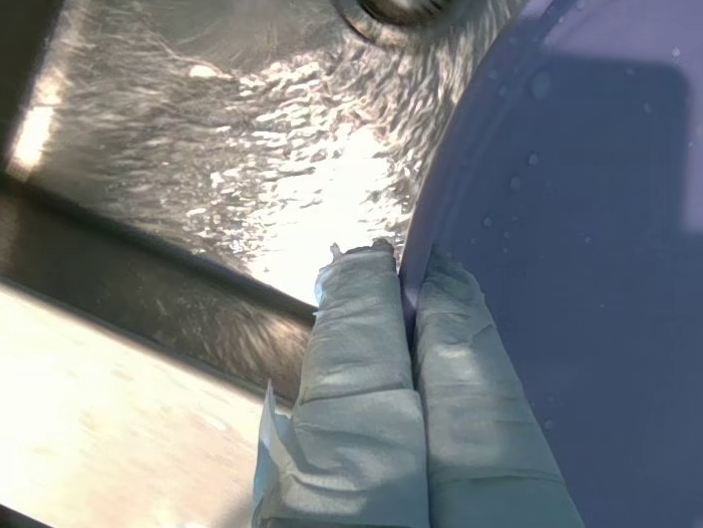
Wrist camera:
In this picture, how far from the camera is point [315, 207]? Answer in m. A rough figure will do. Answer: roughly 0.51 m
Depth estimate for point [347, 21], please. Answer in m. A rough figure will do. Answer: roughly 0.51 m
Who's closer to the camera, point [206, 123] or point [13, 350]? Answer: point [13, 350]
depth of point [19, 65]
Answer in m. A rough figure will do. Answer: roughly 0.48 m
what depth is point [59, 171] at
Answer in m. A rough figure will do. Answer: roughly 0.51 m
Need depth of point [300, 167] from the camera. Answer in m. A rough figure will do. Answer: roughly 0.51 m
